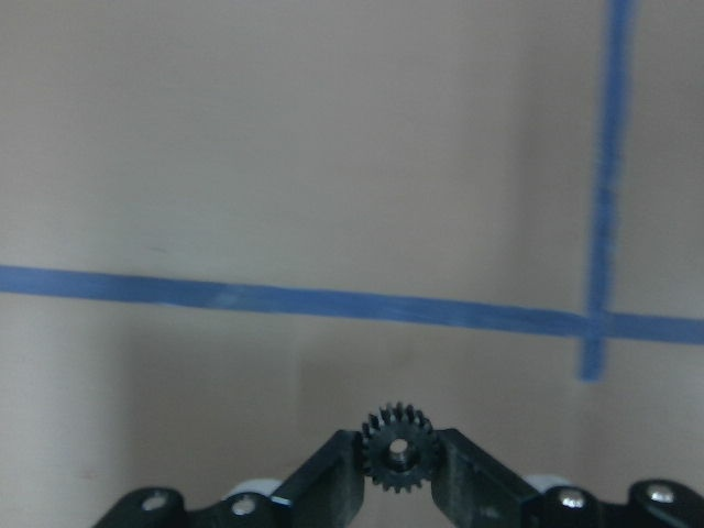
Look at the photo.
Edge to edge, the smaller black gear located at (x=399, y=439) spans 21 millimeters.
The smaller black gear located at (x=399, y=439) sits 137 millimeters from the camera.
